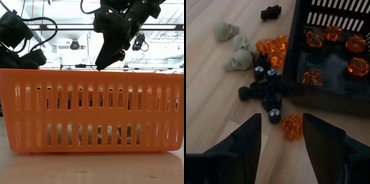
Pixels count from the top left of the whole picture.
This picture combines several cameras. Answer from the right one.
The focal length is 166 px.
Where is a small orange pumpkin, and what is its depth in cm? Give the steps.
Location: (293, 126)
Endpoints: (291, 114), (293, 141)
Apparent size = √((293 - 291)² + (141 - 114)²) = 27 px
Real size ≈ 2.4 cm
Depth = focal length × real size / apparent size = 166 × 2.4 / 27 = 14.8 cm
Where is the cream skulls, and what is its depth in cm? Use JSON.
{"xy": [236, 53], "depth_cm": 18.3}
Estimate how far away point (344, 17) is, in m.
0.227
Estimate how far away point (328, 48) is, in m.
0.217
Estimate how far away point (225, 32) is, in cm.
21.1
